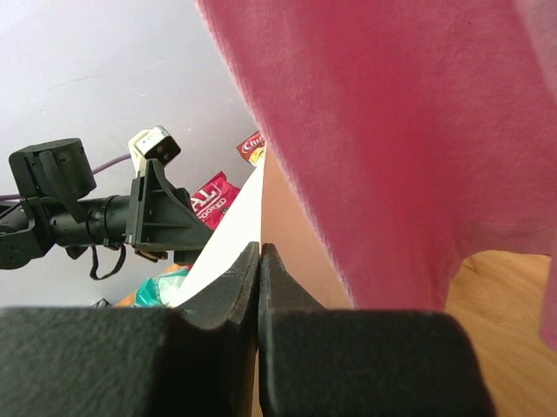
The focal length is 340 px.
Input: distance camera the point at [140, 186]
Output: approximately 36.5 cm
Input: Quick one: depth of the point at [507, 189]?
Output: approximately 13.0 cm
Input: what depth is the point at [176, 103] at
Output: approximately 70.0 cm
Input: Estimate how far from the lens the point at [224, 302] is.
Output: approximately 8.2 cm
